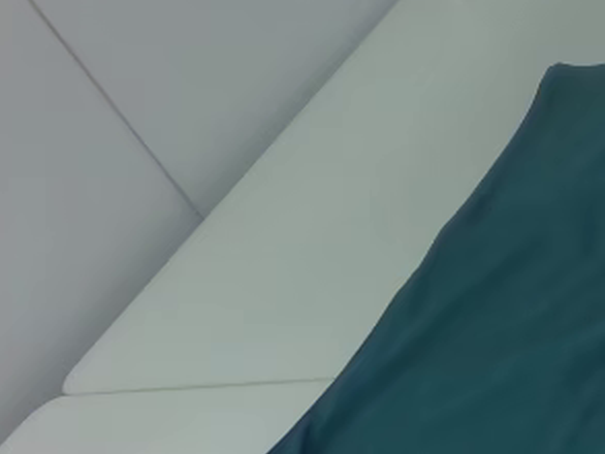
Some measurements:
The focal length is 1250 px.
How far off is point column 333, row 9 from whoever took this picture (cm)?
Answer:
117.3 cm
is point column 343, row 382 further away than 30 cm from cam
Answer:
Yep
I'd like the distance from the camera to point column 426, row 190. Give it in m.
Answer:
0.811 m
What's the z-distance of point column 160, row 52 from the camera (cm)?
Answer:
106.4 cm
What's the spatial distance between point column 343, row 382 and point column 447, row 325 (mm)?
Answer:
63 mm
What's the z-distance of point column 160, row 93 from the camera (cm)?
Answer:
106.3 cm
